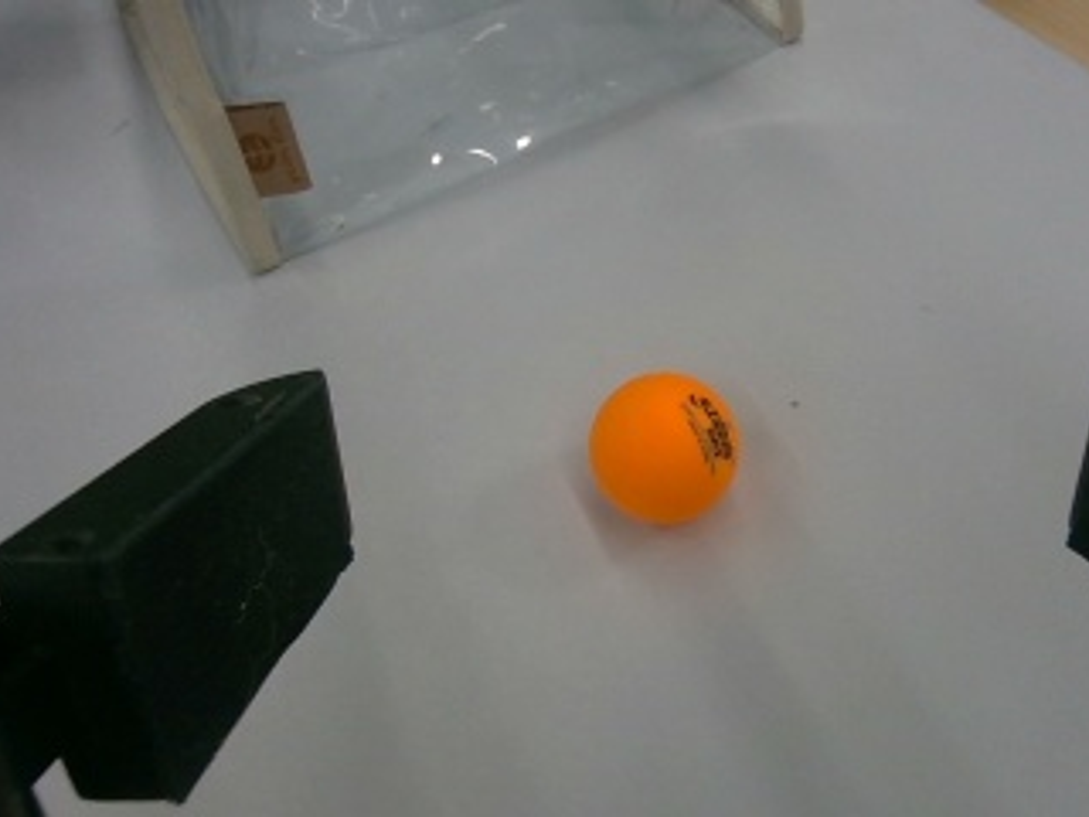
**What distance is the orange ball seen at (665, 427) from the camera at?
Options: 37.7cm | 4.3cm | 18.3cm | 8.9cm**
18.3cm

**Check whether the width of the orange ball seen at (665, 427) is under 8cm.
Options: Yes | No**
Yes

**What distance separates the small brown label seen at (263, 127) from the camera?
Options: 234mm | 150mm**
234mm

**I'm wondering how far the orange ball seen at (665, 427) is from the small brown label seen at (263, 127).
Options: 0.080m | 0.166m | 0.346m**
0.166m

